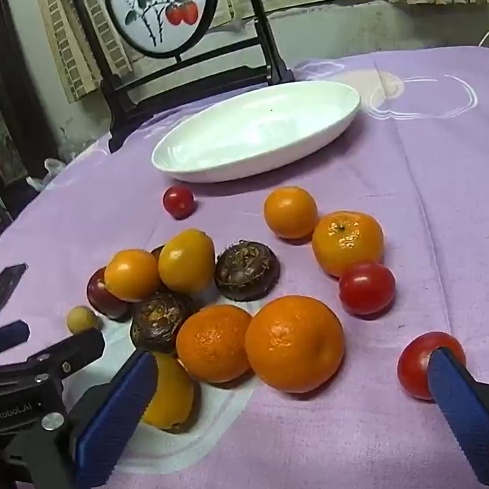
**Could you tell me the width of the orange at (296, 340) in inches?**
approximately 1.7 inches

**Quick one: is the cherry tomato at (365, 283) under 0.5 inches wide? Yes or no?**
no

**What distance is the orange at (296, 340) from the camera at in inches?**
approximately 5.3 inches

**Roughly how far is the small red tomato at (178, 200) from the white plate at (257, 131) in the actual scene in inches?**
approximately 7.0 inches

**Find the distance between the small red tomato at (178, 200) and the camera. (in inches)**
approximately 11.5 inches

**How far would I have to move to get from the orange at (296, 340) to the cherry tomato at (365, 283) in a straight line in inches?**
approximately 2.0 inches

